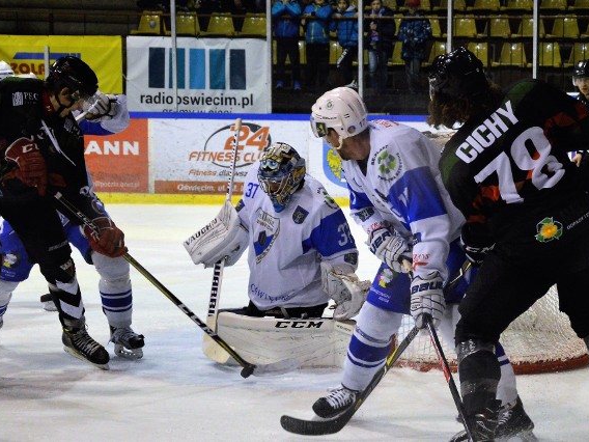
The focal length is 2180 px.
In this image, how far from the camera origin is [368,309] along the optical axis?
249 inches

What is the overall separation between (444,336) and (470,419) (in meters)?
0.88

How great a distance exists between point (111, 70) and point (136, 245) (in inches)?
218

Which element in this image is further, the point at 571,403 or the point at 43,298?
the point at 43,298

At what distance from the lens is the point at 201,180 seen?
1789 cm

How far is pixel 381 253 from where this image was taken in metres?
6.22

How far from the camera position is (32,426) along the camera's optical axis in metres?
6.70

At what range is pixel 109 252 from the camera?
8.11 metres

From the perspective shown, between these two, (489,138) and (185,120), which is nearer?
(489,138)

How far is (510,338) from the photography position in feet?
26.6

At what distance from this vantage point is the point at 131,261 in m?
8.21

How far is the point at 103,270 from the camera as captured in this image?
27.9 ft

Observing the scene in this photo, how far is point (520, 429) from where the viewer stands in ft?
20.0

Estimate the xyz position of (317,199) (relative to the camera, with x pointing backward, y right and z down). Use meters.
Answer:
(-8.02, 0.09, -0.08)

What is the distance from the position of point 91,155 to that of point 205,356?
9707mm

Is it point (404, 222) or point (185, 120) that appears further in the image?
point (185, 120)

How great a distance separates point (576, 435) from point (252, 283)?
2.21 m

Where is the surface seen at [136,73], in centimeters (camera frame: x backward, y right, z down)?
(-1897, -137, -128)

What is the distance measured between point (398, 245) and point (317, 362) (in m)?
1.96

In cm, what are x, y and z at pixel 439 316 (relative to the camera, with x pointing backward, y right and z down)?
(-572, 38, 25)

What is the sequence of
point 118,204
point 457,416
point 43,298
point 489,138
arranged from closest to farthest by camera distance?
1. point 489,138
2. point 457,416
3. point 43,298
4. point 118,204

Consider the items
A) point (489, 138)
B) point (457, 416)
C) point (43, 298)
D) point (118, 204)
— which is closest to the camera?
point (489, 138)

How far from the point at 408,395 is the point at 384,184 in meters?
1.55
